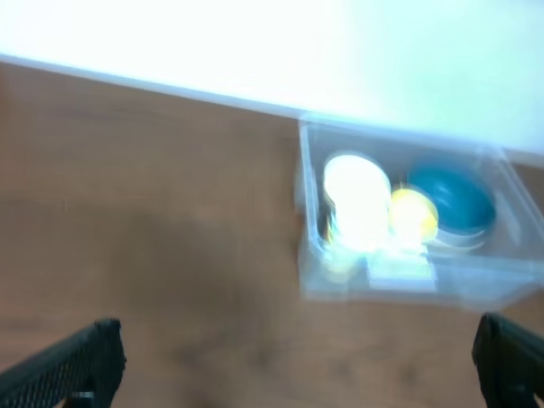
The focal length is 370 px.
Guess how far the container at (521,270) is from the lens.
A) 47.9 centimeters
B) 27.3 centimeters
A
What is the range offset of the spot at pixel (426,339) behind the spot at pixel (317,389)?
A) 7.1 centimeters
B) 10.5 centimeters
A
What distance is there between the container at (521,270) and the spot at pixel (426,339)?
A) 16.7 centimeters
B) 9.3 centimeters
A
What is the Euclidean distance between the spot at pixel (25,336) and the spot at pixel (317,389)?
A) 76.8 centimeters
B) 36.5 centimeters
B
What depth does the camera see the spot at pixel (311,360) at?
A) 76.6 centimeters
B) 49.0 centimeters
B
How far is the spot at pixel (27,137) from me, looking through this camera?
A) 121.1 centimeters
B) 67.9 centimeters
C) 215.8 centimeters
B
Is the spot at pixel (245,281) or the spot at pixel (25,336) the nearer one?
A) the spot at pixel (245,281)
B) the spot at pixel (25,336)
B
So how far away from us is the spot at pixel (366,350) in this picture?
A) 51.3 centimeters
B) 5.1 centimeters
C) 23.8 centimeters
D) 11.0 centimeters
A
